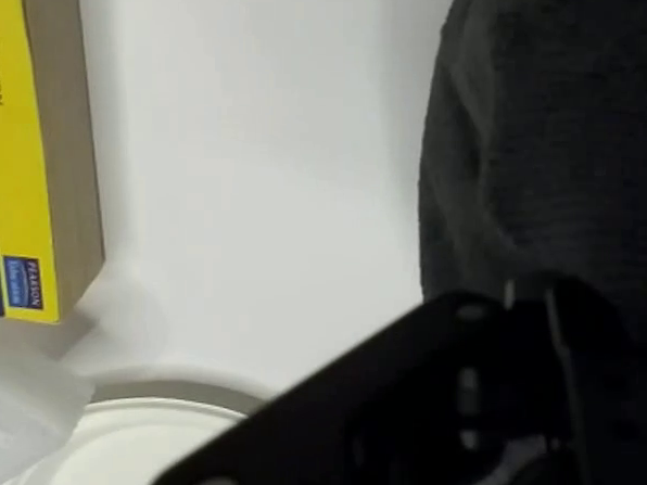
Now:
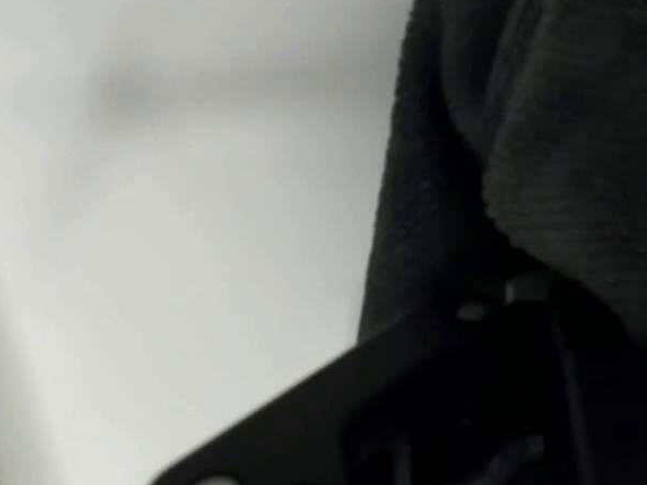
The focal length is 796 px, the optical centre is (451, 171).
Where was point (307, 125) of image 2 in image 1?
[294, 114]
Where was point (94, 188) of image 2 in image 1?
[181, 113]
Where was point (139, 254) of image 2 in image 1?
[196, 148]
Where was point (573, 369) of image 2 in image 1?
on the gripper
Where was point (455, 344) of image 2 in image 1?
on the gripper
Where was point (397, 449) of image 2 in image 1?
on the gripper
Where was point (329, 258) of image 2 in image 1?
[288, 175]
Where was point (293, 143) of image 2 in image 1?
[285, 120]
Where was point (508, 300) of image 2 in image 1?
on the gripper
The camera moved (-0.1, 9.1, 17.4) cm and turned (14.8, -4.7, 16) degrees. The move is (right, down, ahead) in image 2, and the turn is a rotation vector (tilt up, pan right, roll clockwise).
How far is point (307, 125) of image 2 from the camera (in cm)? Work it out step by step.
Same point in image 1: (294, 114)
Lens distortion: small
Corrected for the turn = (294, 114) rotated by (-14.8, 4.7, -16) degrees = (377, 356)
Disparity in y = 356 − 125 = 231 px
Pixels from centre = 356 − 171 = 185 px
Depth = (focal length × move down − pixels from centre × move ahead) ÷ disparity = (796 × 9.1 − 185 × 17.4) ÷ 231 = (7243.6 − 3219) ÷ 231 = 4024.6 ÷ 231 = 17.4 cm
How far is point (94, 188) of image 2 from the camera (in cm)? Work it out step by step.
Same point in image 1: (181, 113)
Lens distortion: small
Corrected for the turn = (181, 113) rotated by (-14.8, 4.7, -16) degrees = (269, 385)
Disparity in y = 385 − 188 = 197 px
Pixels from centre = 385 − 171 = 214 px
Depth = (focal length × move down − pixels from centre × move ahead) ÷ disparity = (796 × 9.1 − 214 × 17.4) ÷ 197 = (7243.6 − 3723.6) ÷ 197 = 3520 ÷ 197 = 17.9 cm
